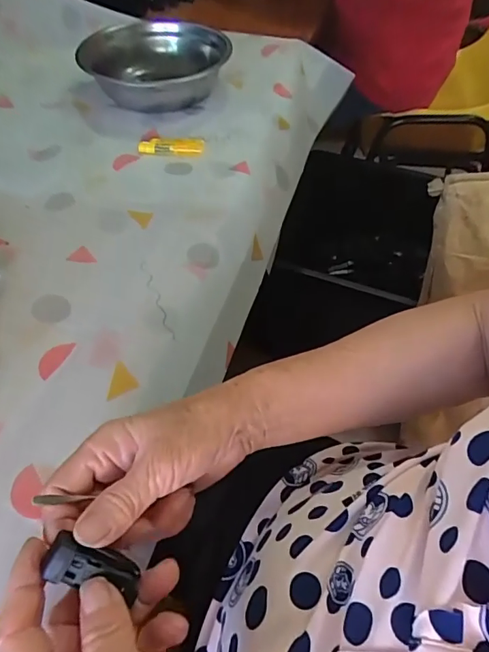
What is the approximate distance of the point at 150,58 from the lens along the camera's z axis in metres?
0.679

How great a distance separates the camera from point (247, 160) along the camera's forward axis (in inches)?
21.37

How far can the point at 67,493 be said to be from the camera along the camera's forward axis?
0.812 feet

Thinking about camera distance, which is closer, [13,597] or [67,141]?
[13,597]

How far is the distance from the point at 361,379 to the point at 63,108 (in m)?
0.570

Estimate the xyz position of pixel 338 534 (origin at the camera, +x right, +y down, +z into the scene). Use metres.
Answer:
(0.055, 0.121, 0.264)

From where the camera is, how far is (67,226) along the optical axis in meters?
0.463

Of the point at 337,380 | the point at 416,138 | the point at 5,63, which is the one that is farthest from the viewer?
the point at 416,138

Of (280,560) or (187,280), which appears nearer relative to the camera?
(280,560)

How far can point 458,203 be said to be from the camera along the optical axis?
1.961 ft

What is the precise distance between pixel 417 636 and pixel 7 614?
17.8cm

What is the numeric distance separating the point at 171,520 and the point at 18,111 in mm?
604

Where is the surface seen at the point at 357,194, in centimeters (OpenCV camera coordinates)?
(26.1, -30.2, 104.6)

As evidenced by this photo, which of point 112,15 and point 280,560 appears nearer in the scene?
point 280,560

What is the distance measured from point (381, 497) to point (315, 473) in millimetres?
116

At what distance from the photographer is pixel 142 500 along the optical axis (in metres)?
0.243

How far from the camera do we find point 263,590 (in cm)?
26.8

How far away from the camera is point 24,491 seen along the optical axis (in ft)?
1.004

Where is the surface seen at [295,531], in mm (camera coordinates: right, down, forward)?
(32, 131, 288)

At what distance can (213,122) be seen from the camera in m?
0.636

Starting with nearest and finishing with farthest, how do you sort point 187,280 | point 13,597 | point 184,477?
point 13,597 < point 184,477 < point 187,280

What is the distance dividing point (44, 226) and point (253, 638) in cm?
40.4

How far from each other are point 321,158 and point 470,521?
0.964 metres
